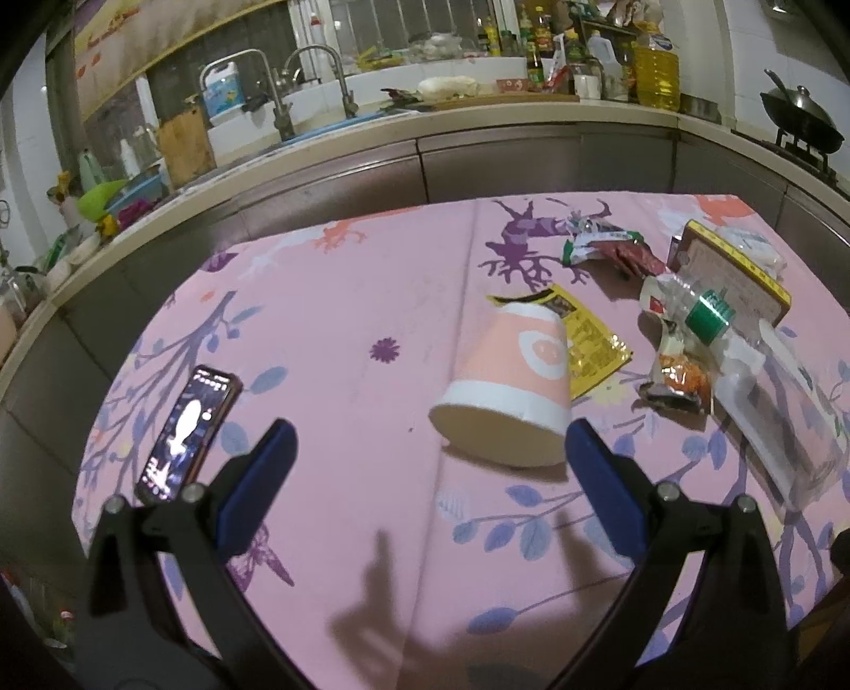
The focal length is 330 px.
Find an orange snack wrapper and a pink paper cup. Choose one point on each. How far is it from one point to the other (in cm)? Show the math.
Orange snack wrapper: at (677, 379), depth ≈ 16.7 cm
Pink paper cup: at (510, 381), depth ≈ 15.6 cm
Offset across the image ≈ 12.0 cm
Depth offset = 16.7 - 15.6 = 1.1 cm
Total distance = √(offset across the image² + depth offset²) = √(12.0² + 1.1²) = 12.1 cm
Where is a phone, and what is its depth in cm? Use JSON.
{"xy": [187, 431], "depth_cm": 23.0}
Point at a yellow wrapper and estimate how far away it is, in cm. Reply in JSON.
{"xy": [587, 339], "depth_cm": 22.4}
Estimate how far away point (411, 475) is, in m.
0.190
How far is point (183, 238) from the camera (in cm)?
52.2
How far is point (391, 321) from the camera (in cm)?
29.0
